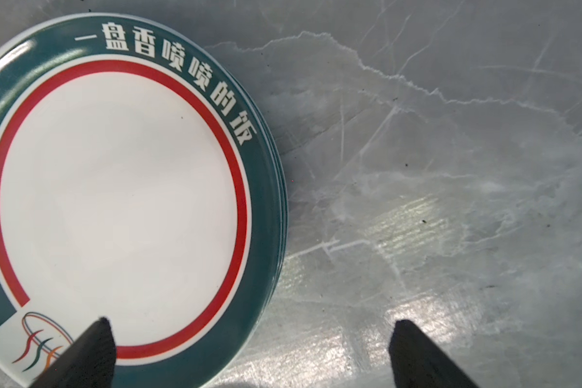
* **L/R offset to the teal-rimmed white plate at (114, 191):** left: 7.7 centimeters
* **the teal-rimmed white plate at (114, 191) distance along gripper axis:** 9.1 centimeters
